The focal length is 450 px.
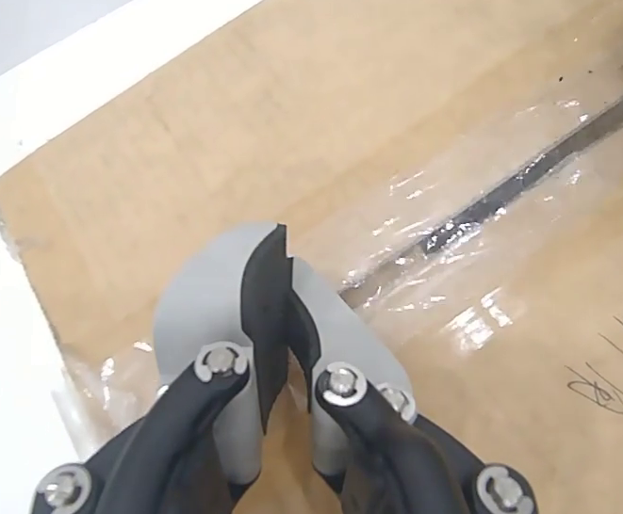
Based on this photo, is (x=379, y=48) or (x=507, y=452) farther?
(x=379, y=48)

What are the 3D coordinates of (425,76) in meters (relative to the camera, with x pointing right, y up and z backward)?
(0.040, 0.063, -0.160)

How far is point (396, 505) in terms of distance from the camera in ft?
0.22

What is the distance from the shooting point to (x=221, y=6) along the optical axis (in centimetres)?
40.3

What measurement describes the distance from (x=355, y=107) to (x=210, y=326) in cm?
10.1

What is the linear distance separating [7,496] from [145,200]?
0.885 feet

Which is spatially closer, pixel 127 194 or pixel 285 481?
pixel 285 481

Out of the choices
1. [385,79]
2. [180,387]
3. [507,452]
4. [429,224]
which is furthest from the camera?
[385,79]

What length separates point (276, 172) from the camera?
0.15 metres

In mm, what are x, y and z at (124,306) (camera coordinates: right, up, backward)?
(-62, -16, -145)

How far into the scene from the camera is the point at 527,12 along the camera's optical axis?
0.535 ft

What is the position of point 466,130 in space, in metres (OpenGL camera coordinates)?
(0.051, 0.042, -0.150)

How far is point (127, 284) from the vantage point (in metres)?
0.15

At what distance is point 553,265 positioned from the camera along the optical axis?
0.13 m

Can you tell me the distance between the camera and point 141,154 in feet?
0.54

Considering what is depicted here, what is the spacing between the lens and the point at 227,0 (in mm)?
405

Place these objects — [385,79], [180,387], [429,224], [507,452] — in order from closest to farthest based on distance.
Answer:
[180,387] < [507,452] < [429,224] < [385,79]

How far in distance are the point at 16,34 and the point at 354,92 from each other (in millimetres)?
1622

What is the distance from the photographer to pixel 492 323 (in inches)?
5.12

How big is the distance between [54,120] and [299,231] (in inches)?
13.70

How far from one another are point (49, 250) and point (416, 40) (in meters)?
0.15

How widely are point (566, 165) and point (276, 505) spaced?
0.435 ft
